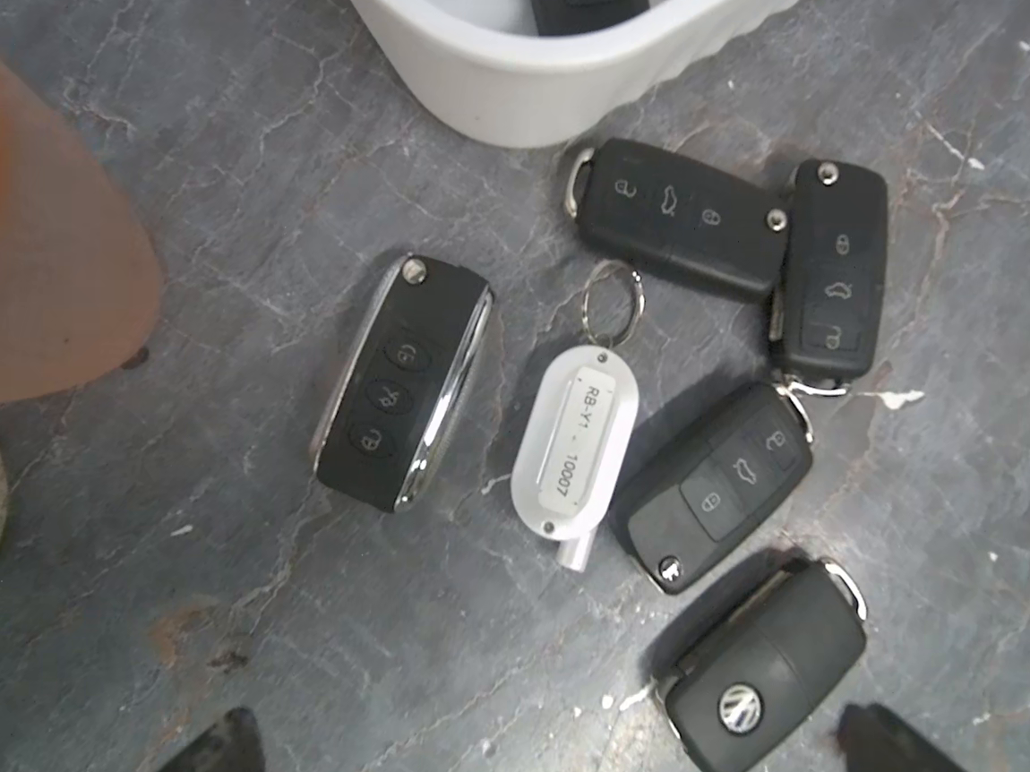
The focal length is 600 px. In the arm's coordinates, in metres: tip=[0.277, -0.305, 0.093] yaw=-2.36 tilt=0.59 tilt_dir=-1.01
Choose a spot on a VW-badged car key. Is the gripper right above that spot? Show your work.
VW-badged car key: pixel (767, 681)
Going straight down, the gripper lands at: (508, 605)
Error right in the picture ≈ 0.072 m
Error up in the picture ≈ -0.018 m
Picture right, in the arm's axes = (cos(yaw), sin(yaw)) = (cos(-2.36), sin(-2.36)) = (-0.710, -0.704)
Picture up, in the arm's axes = (-sin(yaw), cos(yaw)) = (0.704, -0.710)
Move = error right * picture right + error up * picture up = 0.072 * (-0.710, -0.704) + (-0.018) * (0.704, -0.710) = (-0.064, -0.038) m
Goal = tip + move = (0.277, -0.305) + (-0.064, -0.038) = (0.213, -0.343) m
Distance to move = sqrt((-0.064)^2 + (-0.038)^2) = 0.074 m
Lined up (within 0.02 m)? 0.074 >= 0.02, so no
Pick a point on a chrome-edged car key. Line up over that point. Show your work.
Chrome-edged car key: pixel (399, 385)
Going straight down, the gripper lands at: (508, 605)
Error right in the picture ≈ -0.031 m
Error up in the picture ≈ 0.059 m
Picture right, in the arm's axes = (cos(yaw), sin(yaw)) = (cos(-2.36), sin(-2.36)) = (-0.710, -0.704)
Picture up, in the arm's axes = (-sin(yaw), cos(yaw)) = (0.704, -0.710)
Move = error right * picture right + error up * picture up = -0.031 * (-0.710, -0.704) + 0.059 * (0.704, -0.710) = (0.064, -0.020) m
Goal = tip + move = (0.277, -0.305) + (0.064, -0.020) = (0.341, -0.325) m
Distance to move = sqrt(0.064^2 + (-0.020)^2) = 0.067 m
Lined up before moving (within 0.02 m)? 0.067 >= 0.02, so no
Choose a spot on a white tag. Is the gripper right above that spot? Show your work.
White tag: pixel (574, 425)
Going straight down, the gripper lands at: (508, 605)
Error right in the picture ≈ 0.017 m
Error up in the picture ≈ 0.050 m
Picture right, in the arm's axes = (cos(yaw), sin(yaw)) = (cos(-2.36), sin(-2.36)) = (-0.710, -0.704)
Picture up, in the arm's axes = (-sin(yaw), cos(yaw)) = (0.704, -0.710)
Move = error right * picture right + error up * picture up = 0.017 * (-0.710, -0.704) + 0.050 * (0.704, -0.710) = (0.023, -0.047) m
Goal = tip + move = (0.277, -0.305) + (0.023, -0.047) = (0.300, -0.352) m
Distance to move = sqrt(0.023^2 + (-0.047)^2) = 0.052 m
Lined up (within 0.02 m)? 0.052 >= 0.02, so no
